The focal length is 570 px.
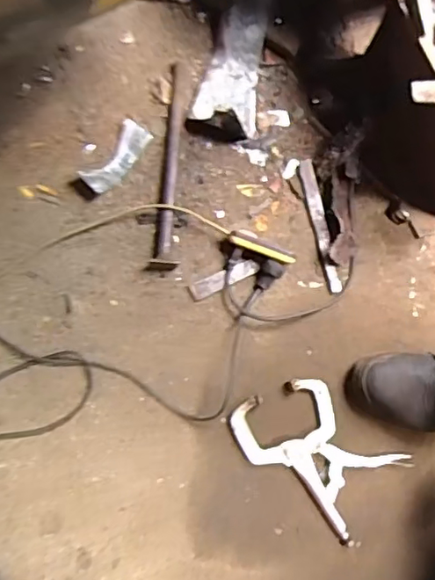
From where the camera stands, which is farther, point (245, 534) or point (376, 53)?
point (376, 53)

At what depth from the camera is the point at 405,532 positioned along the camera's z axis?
90.8 cm

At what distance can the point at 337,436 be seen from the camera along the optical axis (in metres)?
0.91

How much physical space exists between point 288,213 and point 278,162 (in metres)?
0.09

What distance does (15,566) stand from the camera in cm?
86.1

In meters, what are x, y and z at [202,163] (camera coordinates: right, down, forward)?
(-0.026, -0.221, 0.978)

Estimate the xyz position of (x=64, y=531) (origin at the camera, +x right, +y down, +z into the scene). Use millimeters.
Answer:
(-237, 373, 879)

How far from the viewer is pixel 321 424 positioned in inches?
35.78

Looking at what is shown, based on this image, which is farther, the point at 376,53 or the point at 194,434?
the point at 376,53

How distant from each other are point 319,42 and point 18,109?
0.55 metres

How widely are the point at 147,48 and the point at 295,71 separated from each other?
0.891ft

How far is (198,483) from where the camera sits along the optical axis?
0.89 meters

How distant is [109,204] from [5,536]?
21.65 inches

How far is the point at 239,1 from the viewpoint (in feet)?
3.24

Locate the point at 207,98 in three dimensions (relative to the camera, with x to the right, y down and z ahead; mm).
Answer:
(-17, -339, 996)

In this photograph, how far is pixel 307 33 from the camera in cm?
102.1

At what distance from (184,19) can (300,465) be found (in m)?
0.81

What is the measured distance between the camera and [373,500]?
0.91m

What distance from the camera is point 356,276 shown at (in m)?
0.97

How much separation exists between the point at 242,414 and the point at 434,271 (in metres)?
0.41
